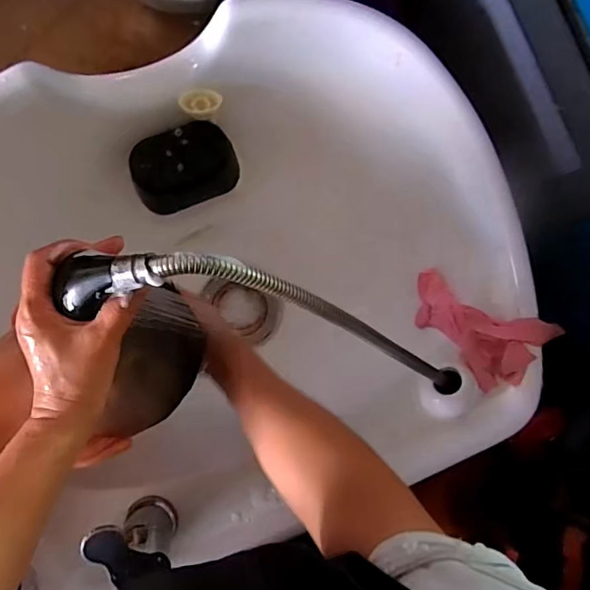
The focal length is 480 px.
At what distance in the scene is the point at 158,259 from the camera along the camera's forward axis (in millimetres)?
291

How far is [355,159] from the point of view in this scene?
567mm

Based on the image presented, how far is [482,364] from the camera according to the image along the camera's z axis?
0.523 metres

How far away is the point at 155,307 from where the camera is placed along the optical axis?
39.2 cm

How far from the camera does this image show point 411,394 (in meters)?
0.520

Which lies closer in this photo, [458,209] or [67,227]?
[458,209]

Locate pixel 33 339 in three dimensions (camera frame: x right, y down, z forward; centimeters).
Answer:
(-17.3, 2.9, 31.2)

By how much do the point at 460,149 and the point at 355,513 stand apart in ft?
1.198

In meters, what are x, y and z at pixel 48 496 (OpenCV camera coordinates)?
(-0.157, 0.128, 0.304)

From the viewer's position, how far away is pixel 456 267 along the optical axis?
0.533 metres

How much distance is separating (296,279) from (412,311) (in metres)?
0.157

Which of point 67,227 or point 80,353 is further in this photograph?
point 67,227

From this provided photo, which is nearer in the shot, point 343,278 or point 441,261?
point 441,261

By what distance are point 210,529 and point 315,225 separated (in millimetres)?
368

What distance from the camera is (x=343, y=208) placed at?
593 mm

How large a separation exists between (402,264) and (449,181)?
4.36 inches

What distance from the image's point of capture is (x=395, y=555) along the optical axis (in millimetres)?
275

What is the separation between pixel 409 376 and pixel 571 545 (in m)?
0.278

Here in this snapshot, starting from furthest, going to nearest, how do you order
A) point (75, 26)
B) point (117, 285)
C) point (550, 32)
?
point (75, 26) → point (550, 32) → point (117, 285)

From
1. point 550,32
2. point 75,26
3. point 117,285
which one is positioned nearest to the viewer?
point 117,285

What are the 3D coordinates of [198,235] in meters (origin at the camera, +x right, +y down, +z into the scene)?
(-0.132, -0.081, 0.643)

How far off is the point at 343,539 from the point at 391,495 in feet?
0.152

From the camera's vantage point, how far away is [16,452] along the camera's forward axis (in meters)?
0.297
